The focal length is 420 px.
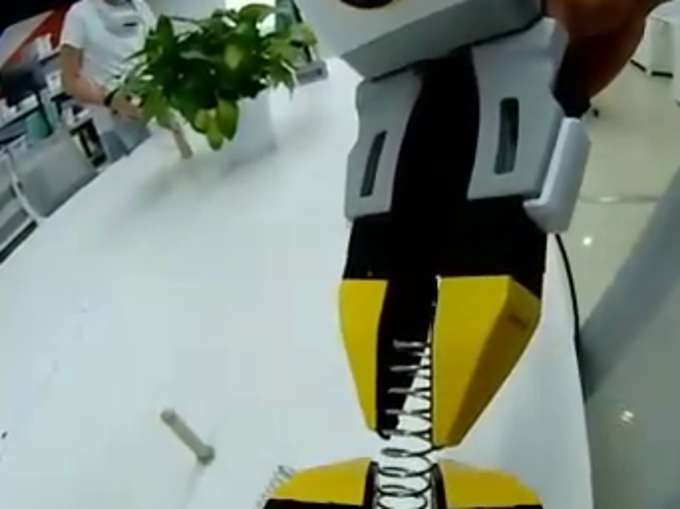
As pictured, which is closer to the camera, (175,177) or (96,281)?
(96,281)

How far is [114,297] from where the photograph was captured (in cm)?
52.1

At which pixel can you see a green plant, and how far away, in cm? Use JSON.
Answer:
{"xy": [205, 70], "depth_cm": 65.7}

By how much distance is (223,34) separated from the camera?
639 mm

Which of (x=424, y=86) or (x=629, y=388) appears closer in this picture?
(x=424, y=86)

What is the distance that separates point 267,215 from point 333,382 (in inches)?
12.63

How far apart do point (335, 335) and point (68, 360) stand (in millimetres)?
349

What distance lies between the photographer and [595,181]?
188.4 centimetres

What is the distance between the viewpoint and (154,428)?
1.055 feet

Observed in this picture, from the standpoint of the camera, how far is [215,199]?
686 mm

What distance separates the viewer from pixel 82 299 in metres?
0.543

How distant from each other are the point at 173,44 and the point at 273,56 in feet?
0.609

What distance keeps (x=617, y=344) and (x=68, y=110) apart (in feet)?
21.127

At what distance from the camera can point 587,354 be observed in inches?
10.79

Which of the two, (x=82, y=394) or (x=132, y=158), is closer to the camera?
(x=82, y=394)

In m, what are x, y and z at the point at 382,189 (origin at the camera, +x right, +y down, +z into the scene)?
(0.014, -0.021, 0.137)

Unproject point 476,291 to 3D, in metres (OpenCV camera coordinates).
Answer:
(0.034, 0.009, 0.101)

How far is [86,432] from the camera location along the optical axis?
0.333m
